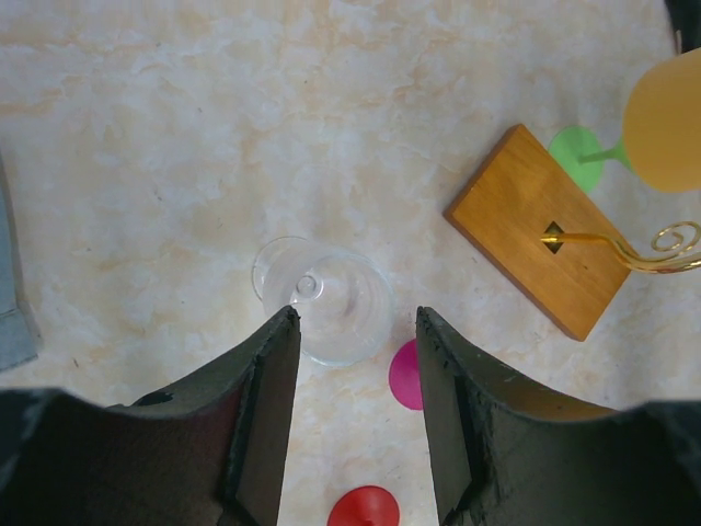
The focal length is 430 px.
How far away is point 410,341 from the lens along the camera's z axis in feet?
1.380

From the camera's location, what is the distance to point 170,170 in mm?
349

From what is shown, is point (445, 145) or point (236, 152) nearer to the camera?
point (236, 152)

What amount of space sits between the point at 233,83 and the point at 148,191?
114 millimetres

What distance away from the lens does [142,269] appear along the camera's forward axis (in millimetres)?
348

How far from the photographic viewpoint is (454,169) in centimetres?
42.2

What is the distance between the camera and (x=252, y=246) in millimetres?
372

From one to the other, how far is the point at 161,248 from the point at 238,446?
0.312 m

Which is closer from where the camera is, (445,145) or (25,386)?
(25,386)

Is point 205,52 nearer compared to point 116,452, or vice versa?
point 116,452

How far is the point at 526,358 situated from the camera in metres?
0.461

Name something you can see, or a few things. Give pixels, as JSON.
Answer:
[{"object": "clear glass", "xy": [330, 301]}]

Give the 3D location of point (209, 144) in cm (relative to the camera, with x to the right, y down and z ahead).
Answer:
(-12.2, -10.0, 35.7)

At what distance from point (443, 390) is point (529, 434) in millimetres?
53

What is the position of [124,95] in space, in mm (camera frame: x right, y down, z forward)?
(-184, -133, 336)

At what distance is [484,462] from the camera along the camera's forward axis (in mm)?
70

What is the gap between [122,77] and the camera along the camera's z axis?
0.335 metres

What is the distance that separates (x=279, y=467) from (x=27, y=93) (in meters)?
0.354
